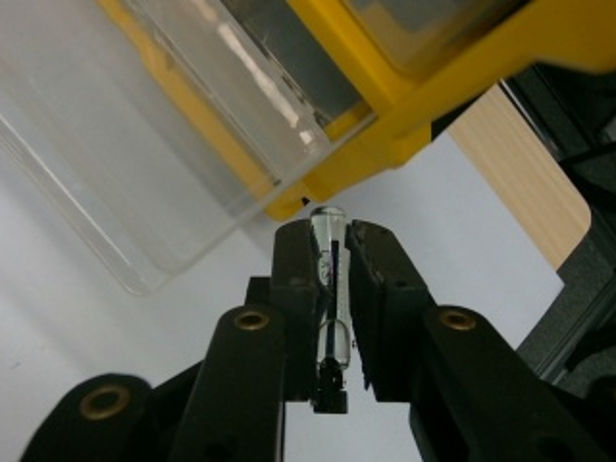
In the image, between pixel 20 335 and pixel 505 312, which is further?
pixel 505 312

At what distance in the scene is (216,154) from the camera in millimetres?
324

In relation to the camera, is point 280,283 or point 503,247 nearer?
point 280,283

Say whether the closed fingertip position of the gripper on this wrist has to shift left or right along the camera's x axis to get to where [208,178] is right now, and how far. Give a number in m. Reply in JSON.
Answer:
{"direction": "left", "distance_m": 0.082}

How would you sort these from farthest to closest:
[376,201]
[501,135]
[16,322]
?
[501,135]
[376,201]
[16,322]

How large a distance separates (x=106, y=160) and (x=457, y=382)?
1.003 feet

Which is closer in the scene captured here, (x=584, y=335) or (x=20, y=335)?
(x=20, y=335)

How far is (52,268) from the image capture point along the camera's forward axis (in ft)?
0.94

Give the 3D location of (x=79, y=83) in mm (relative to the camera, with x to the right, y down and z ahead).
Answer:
(-168, -108, 301)

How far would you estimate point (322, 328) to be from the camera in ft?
0.28

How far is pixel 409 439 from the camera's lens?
1.142 ft

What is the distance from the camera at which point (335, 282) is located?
0.292 ft

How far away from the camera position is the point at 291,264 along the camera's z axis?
0.08 m

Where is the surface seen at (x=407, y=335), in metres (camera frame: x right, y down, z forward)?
(0.017, 0.019, 0.075)

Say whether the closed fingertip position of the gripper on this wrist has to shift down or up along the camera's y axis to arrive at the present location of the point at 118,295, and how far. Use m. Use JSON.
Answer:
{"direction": "down", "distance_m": 0.040}

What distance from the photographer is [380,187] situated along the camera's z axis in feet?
1.17

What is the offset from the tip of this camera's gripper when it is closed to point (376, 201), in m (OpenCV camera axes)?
(0.052, -0.032, 0.243)

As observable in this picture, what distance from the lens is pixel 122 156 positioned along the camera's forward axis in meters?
0.30

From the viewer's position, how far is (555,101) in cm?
112.7

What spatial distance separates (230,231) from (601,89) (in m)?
1.31

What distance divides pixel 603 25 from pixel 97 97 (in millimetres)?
319

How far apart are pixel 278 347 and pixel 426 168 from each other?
1.098 feet

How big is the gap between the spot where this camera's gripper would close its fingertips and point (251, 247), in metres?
0.22

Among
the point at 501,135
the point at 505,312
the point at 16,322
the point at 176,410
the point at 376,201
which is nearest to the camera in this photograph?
the point at 176,410

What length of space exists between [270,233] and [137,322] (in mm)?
118

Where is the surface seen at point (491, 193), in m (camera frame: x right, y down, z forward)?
(0.168, -0.034, 0.388)

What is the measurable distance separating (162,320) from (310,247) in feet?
0.82
